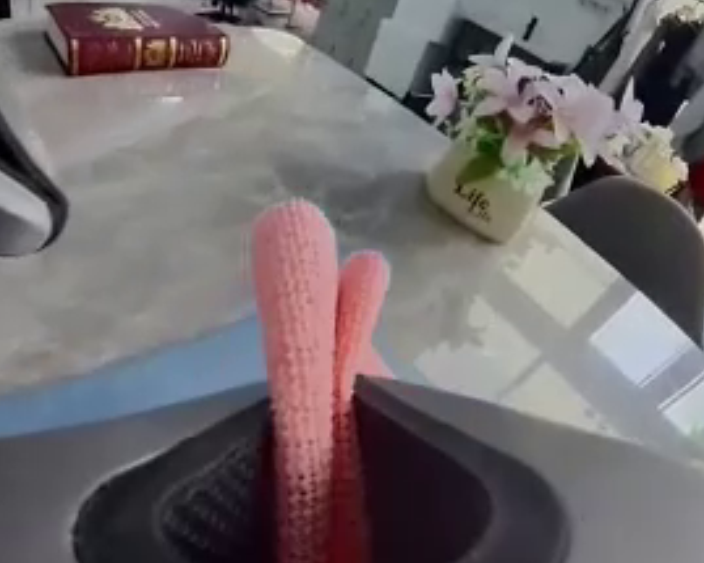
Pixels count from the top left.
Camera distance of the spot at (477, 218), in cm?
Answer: 40.1
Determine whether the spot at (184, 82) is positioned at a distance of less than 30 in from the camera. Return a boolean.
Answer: true
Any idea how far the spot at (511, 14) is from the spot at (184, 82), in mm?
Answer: 2869
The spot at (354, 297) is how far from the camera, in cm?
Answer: 11.0
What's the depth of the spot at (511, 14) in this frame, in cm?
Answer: 232.0
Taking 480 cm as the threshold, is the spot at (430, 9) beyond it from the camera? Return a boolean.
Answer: false
